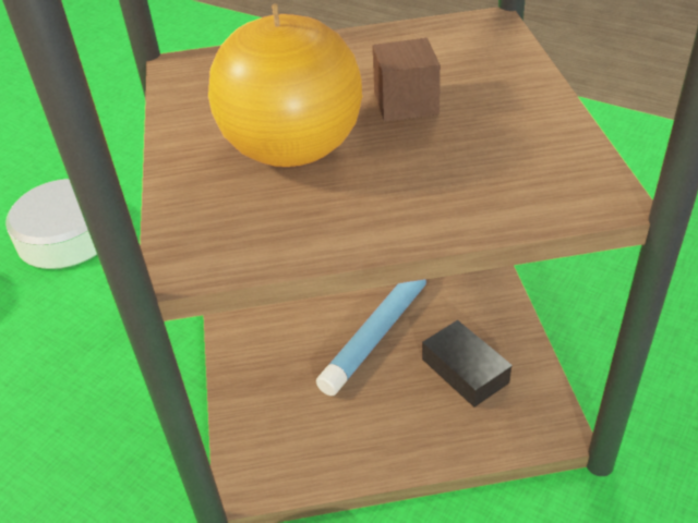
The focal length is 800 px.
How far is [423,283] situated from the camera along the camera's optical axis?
1.944 ft

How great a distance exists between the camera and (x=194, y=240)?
0.372m

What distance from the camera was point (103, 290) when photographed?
2.096ft

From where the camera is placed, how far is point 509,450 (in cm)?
49.5

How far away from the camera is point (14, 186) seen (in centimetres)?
74.9

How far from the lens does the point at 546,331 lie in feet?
1.904

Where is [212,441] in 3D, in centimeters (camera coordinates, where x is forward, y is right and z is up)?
(51.2, -8.8, -11.6)

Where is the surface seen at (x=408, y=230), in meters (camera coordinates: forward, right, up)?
(0.368, 0.027, 0.014)

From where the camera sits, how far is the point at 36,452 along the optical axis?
529 mm

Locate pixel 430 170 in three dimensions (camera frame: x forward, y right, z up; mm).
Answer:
(401, 41, 46)

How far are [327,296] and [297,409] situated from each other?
10.4 centimetres

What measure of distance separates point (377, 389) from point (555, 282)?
17.6cm

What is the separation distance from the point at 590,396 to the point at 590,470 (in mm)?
59

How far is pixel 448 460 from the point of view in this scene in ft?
1.616

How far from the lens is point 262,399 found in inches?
21.06

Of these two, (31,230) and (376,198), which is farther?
(31,230)

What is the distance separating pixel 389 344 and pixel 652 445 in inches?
7.17

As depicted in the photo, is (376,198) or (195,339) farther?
(195,339)

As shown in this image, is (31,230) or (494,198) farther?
(31,230)

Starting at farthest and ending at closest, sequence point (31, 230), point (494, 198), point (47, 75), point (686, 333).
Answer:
point (31, 230) > point (686, 333) > point (494, 198) > point (47, 75)

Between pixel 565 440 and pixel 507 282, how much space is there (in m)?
0.142

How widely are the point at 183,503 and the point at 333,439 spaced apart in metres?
0.101

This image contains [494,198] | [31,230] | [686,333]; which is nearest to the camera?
[494,198]
